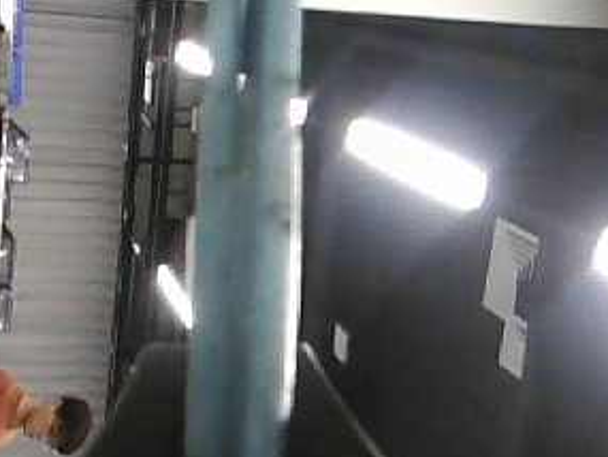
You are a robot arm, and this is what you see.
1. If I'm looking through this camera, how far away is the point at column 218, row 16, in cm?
Approx. 10.0 centimetres.
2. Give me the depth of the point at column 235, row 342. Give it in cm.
Approx. 10.6 centimetres.
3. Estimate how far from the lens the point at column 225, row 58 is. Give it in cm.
Approx. 10.6 centimetres.
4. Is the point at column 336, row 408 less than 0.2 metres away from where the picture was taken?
Yes.
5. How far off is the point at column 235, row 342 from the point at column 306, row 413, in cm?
Approx. 1.0 centimetres.
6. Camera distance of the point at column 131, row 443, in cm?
Approx. 9.3 centimetres.
